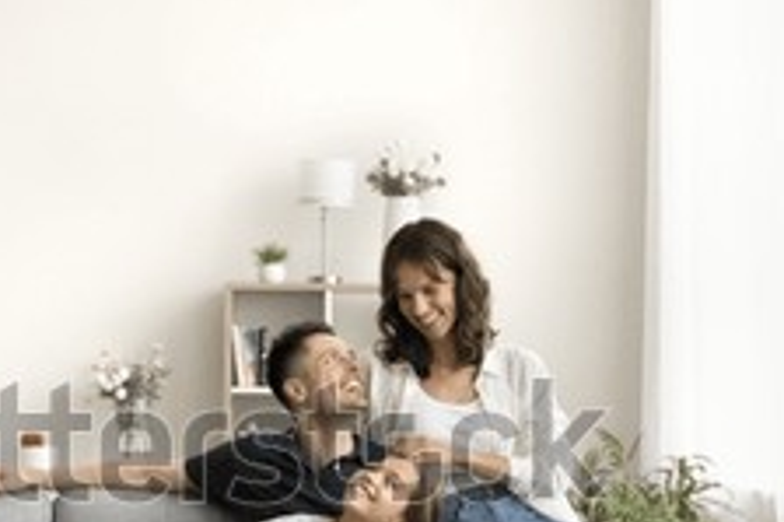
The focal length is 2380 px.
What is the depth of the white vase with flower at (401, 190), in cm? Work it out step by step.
Endpoints: (384, 152), (384, 242)
Actual size ≈ 32.1 cm
Apparent size = 242 - 152 = 90 px
Distance from the camera = focal length * actual size / apparent size = 2380 * 32.1 / 90 = 848.9 cm
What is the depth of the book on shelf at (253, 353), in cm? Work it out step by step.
Endpoints: (250, 325), (250, 389)
Actual size ≈ 22.5 cm
Apparent size = 389 - 325 = 64 px
Distance from the camera = focal length * actual size / apparent size = 2380 * 22.5 / 64 = 836.7 cm
